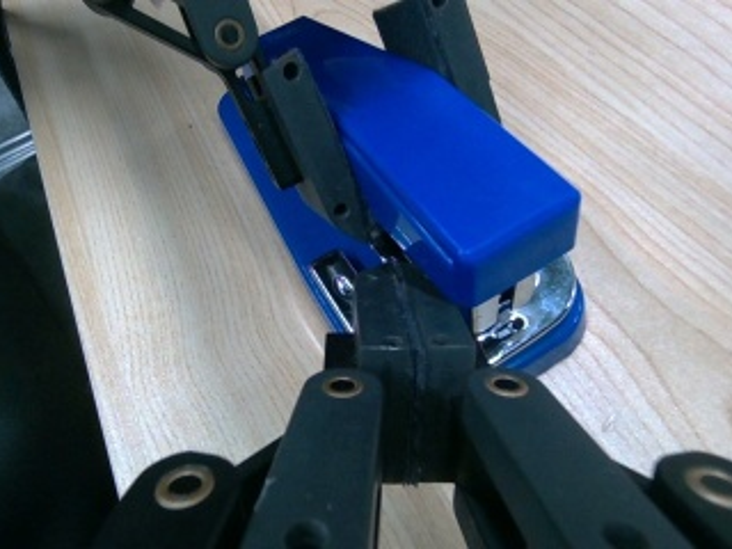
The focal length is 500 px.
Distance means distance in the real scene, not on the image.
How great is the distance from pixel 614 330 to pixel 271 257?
9.5 cm

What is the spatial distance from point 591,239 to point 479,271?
0.248 ft

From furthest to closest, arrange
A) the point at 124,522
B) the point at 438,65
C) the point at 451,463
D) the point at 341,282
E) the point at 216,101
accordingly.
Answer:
the point at 216,101 > the point at 341,282 > the point at 438,65 > the point at 451,463 > the point at 124,522

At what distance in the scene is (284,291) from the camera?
0.468 feet

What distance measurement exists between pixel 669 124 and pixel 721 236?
0.04m

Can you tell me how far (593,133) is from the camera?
154 millimetres

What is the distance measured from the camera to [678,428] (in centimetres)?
11.0

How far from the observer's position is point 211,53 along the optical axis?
0.09 m

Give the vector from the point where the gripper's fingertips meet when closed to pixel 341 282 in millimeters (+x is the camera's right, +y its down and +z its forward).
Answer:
(-12, -4, 13)

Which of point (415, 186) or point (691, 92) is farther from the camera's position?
point (691, 92)

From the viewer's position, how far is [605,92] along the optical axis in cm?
16.2

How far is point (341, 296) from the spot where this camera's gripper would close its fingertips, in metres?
0.01

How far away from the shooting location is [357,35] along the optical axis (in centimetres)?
19.5

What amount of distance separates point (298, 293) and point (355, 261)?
0.02 metres

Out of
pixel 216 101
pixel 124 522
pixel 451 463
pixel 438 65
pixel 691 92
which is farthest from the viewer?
pixel 216 101

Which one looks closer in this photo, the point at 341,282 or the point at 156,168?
the point at 341,282

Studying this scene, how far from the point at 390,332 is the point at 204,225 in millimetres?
105

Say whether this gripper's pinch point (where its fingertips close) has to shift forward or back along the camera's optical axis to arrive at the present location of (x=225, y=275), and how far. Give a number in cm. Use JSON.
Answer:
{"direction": "forward", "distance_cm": 3.6}

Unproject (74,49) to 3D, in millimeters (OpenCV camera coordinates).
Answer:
(-134, -104, 223)

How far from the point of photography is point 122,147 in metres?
0.18

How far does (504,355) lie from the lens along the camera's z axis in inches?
3.96

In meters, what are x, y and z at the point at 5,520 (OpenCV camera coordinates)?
(-0.098, 0.067, 0.131)

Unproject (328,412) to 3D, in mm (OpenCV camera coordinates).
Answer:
(-5, 17, 61)

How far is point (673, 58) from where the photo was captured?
0.17 m

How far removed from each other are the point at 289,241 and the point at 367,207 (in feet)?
0.16

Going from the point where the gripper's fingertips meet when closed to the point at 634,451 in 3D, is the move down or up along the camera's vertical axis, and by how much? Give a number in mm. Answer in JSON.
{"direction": "down", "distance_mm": 32}

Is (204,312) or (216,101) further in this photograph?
(216,101)
